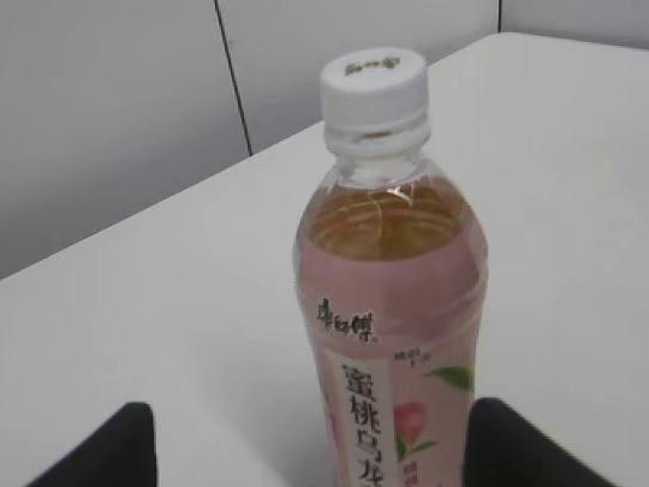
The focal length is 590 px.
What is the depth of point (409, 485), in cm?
21.8
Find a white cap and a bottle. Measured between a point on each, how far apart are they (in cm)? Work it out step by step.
White cap: at (373, 89), depth ~ 15.1 cm
Bottle: at (391, 243), depth ~ 16.9 cm
Difference in the image plane ~ 3.9 cm
Depth difference = 16.9 - 15.1 = 1.8 cm
Distance = sqrt(difference in the image plane**2 + depth difference**2) = sqrt(3.9**2 + 1.8**2) = 4.3 cm
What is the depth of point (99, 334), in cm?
43.3
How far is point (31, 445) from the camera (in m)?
0.358
